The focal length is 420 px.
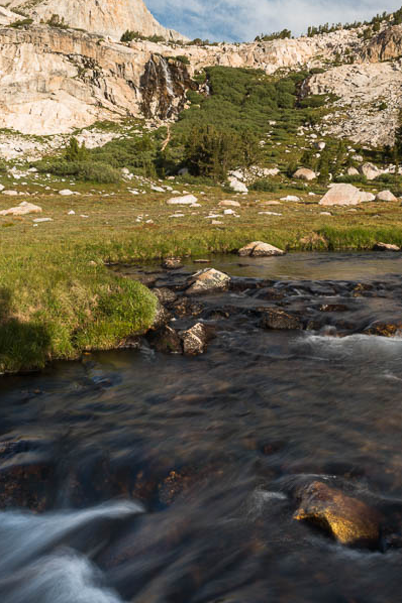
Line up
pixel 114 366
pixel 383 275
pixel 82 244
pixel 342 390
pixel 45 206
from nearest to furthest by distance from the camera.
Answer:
pixel 342 390 → pixel 114 366 → pixel 383 275 → pixel 82 244 → pixel 45 206

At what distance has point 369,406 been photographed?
7.52 metres

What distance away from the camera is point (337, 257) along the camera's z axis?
23.4 metres

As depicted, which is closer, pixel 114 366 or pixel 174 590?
pixel 174 590

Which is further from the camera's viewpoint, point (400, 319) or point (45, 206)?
point (45, 206)

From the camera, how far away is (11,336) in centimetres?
1033

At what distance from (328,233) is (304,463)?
76.4 ft

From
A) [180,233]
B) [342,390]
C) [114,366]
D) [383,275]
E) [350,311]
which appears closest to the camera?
[342,390]

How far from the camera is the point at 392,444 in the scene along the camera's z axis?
20.4 ft

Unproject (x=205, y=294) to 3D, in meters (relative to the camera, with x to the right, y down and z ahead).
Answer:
(0.18, -0.28, 15.77)

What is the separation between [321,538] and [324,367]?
5.16 metres

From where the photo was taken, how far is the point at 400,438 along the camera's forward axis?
6.38 metres

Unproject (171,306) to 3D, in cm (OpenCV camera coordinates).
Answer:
(-99, 12, 1422)

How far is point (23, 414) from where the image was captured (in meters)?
8.14

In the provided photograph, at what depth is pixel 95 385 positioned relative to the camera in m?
9.32

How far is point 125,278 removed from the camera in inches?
551

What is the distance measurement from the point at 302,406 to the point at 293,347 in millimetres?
3179

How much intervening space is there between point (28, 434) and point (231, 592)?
4.57 metres

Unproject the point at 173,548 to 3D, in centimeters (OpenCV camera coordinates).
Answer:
(-31, 275, 493)

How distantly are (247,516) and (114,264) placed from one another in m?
18.0

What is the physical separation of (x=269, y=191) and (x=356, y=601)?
6679 centimetres

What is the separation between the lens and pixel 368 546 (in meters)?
4.51
